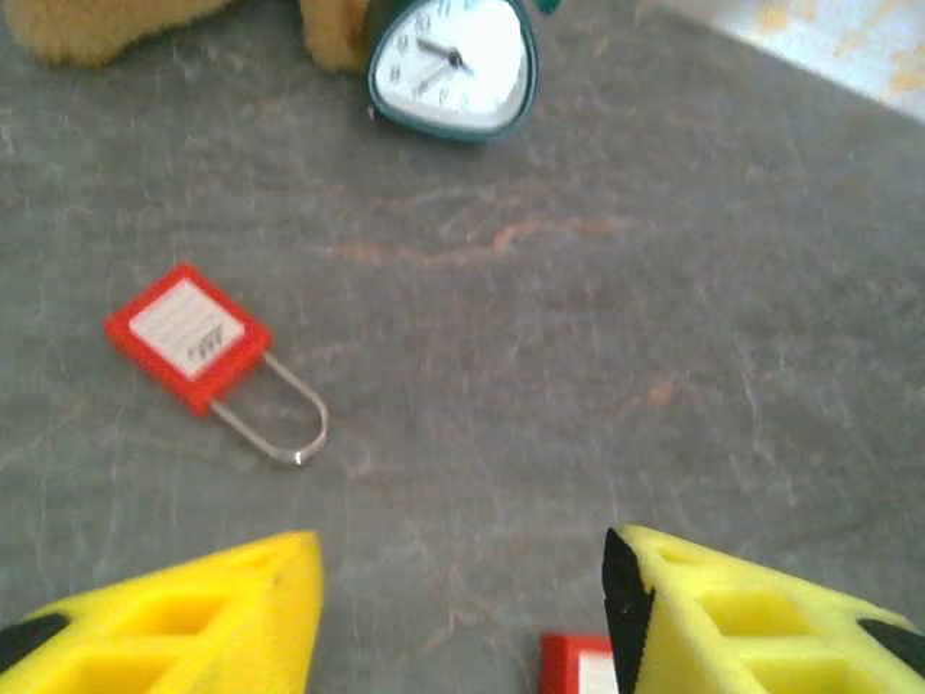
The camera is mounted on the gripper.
Prompt: What advance is still needed to bring the fingertips level with the brown plush toy?
Response: Moving straight along its axis, the tool tip reaches the level of the brown plush toy after 202 mm.

Prompt: What advance is still needed to bring the fingertips level with the green alarm clock?
Response: Moving straight along its axis, the tool tip reaches the level of the green alarm clock after 241 mm.

Prompt: The brown plush toy — how much sideways and how much up or down to line up?
Response: To center the brown plush toy on the tool axis, the gripper moves 168 mm to the left and 88 mm up.

Prompt: Where does the green alarm clock lie vertically with respect to the gripper's line of approach, according to the wrist camera?
Response: Measured in the wrist cam image, the green alarm clock's vertical distance from the end effector's aim line is 76 mm up.

Prompt: In which direction and by how much should the end effector translate sideways to align with the green alarm clock?
Response: The lateral shift required before the jaws line up with the green alarm clock is 5 mm to the left.

